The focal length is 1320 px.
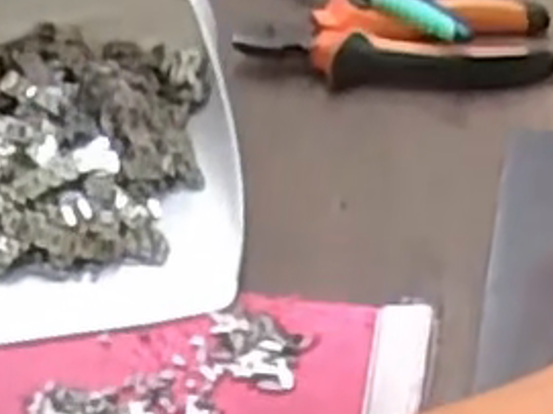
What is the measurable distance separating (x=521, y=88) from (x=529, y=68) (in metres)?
0.01

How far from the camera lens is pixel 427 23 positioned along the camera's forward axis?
656 mm

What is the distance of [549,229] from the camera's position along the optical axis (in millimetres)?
578

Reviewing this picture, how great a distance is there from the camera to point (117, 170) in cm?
58.4

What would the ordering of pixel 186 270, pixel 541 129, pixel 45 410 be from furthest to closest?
pixel 541 129 → pixel 186 270 → pixel 45 410

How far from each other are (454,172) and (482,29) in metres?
0.09

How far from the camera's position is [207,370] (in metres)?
0.53

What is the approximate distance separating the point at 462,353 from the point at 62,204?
180 millimetres

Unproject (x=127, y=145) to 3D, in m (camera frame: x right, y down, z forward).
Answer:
(-0.067, -0.028, 0.596)

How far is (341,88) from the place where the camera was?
0.67m

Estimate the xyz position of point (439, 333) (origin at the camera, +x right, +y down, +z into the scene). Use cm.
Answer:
(6.7, 5.2, 55.2)

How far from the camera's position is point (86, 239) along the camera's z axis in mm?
570

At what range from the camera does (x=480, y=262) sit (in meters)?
0.57

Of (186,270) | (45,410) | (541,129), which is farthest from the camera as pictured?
(541,129)

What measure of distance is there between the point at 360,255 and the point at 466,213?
53 mm

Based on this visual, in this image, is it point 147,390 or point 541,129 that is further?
point 541,129

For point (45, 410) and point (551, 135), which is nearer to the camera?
point (45, 410)

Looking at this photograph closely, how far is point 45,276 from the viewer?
0.57 meters

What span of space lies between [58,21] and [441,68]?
0.19 metres

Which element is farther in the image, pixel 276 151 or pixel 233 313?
pixel 276 151

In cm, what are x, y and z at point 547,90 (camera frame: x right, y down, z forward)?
(12.9, -5.6, 65.4)

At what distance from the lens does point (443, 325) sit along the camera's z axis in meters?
0.56

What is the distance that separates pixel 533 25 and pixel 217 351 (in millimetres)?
260
